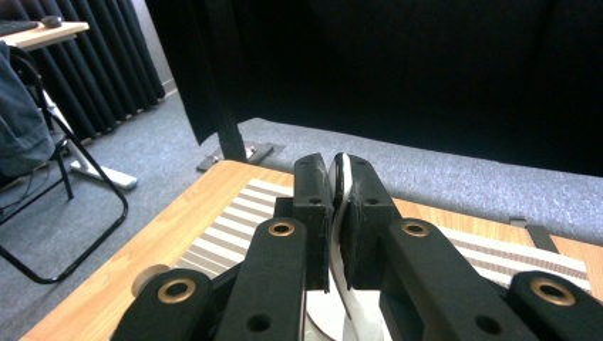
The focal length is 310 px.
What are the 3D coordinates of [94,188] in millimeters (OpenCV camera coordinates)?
(-1056, 87, 1564)

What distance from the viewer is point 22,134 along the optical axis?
2.934 ft

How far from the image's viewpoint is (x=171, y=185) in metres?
1.516

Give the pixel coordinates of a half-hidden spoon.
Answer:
(336,240)

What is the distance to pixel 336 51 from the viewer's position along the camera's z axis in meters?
1.206

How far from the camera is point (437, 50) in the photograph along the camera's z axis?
1046 mm

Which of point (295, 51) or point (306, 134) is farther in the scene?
point (306, 134)

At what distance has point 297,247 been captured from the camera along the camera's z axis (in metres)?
0.066

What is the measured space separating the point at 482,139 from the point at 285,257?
1.315 m

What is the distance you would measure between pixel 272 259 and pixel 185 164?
170.7 cm

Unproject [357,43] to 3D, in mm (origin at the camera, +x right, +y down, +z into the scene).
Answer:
(209, -478, 1151)

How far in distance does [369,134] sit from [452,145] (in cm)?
34.6

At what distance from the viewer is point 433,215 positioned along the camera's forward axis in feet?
1.386

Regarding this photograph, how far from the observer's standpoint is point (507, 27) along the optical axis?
3.031 ft

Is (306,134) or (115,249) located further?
(306,134)

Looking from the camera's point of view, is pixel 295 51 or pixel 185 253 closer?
pixel 185 253

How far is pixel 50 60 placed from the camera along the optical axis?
162.5cm

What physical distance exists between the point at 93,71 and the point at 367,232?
7.445 feet
